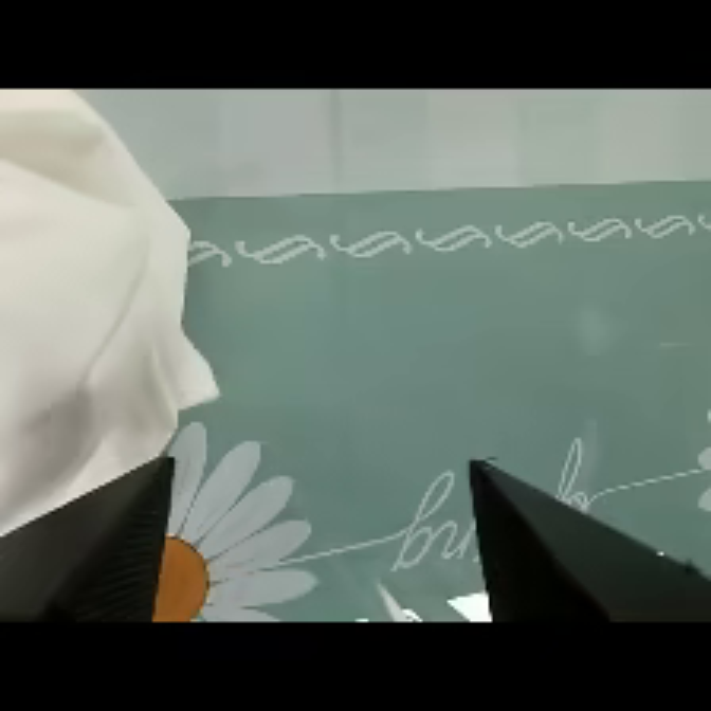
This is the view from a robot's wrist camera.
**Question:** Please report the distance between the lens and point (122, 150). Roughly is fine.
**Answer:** Roughly 9 in

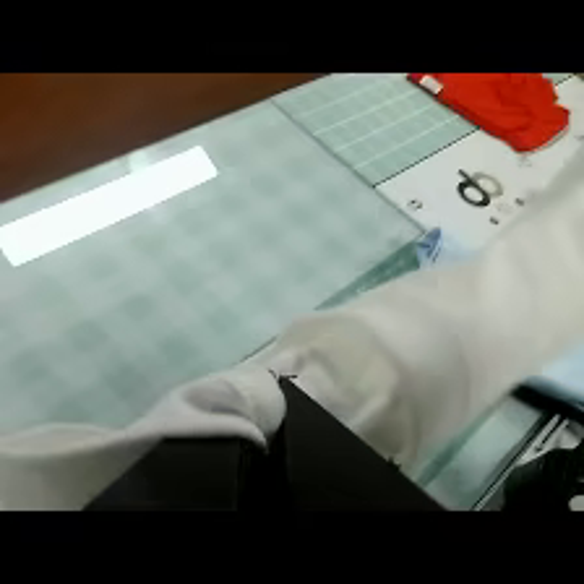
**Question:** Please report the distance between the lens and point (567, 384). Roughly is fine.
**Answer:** Roughly 33 in

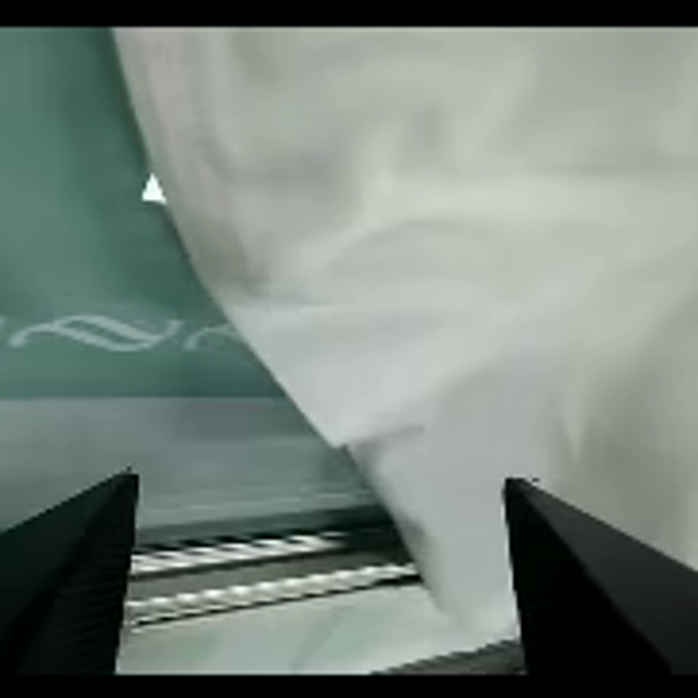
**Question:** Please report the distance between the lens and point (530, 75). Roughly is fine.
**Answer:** Roughly 7 in

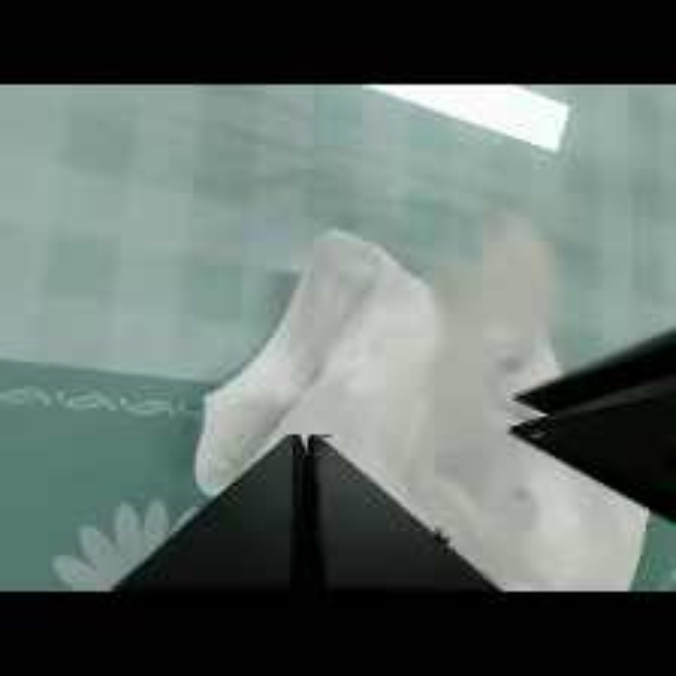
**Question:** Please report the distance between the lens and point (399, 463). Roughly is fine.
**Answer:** Roughly 19 in

